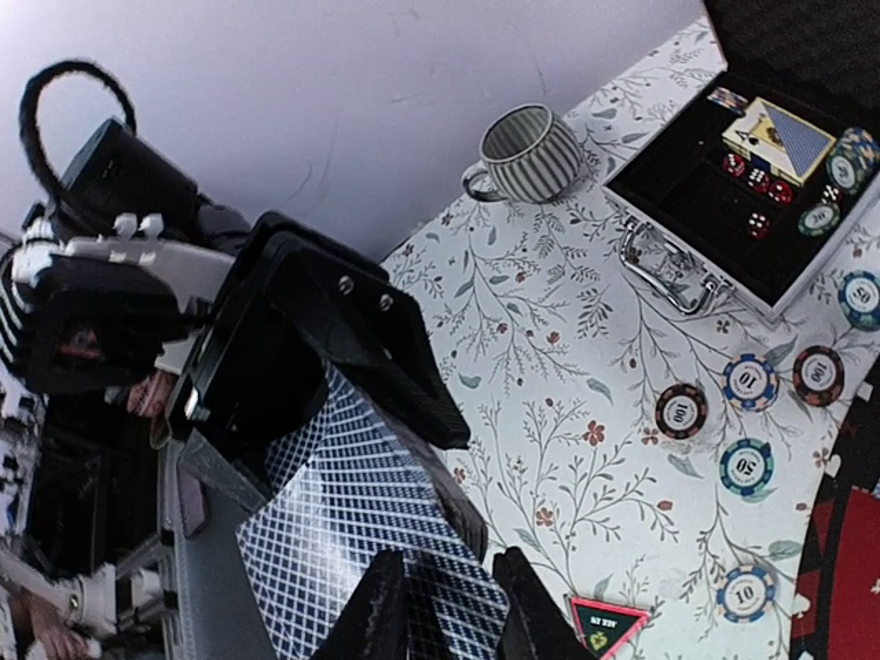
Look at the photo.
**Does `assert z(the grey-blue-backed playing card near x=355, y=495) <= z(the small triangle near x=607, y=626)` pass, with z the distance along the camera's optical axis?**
yes

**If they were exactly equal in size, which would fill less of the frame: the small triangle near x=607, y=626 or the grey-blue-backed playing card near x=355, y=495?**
the small triangle

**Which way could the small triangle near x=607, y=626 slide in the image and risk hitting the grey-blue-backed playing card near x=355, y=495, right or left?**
left

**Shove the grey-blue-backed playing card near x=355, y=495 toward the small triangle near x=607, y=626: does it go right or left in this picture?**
right

